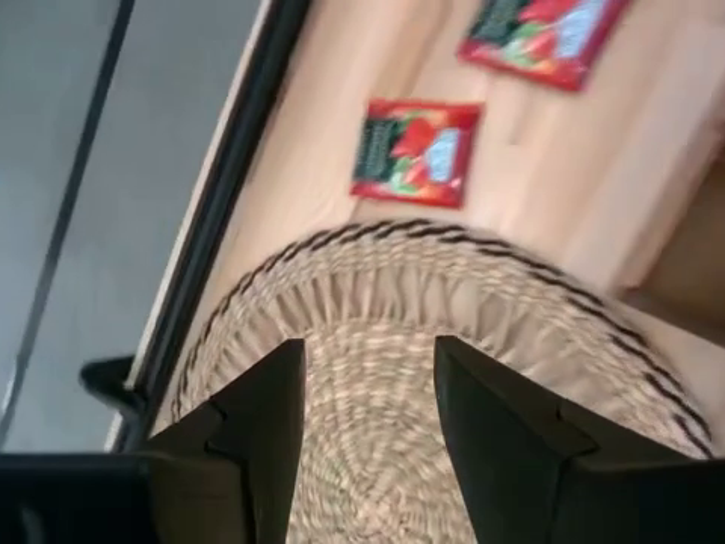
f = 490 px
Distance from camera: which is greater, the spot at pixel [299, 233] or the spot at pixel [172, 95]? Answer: The spot at pixel [172, 95].
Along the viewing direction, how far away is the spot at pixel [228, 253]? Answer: 37.5 cm.
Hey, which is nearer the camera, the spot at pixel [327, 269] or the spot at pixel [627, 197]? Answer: The spot at pixel [627, 197].
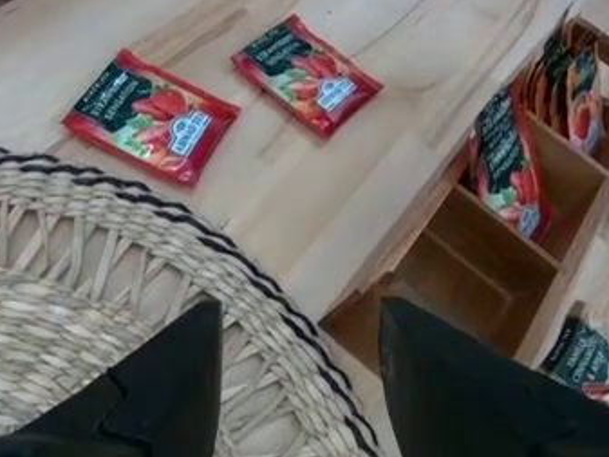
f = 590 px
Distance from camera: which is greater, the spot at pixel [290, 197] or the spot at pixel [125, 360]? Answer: The spot at pixel [290, 197].
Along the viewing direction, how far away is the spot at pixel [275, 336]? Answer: 26.9 cm.
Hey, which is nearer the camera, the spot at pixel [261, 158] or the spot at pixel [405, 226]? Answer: The spot at pixel [405, 226].
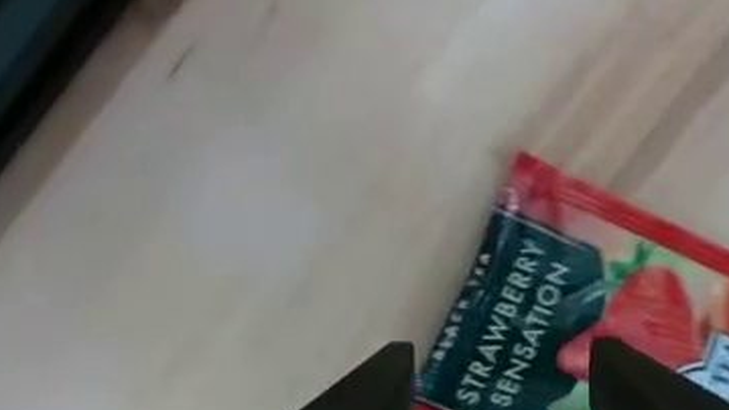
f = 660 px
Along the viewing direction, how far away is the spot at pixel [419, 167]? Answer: 13.2 cm.
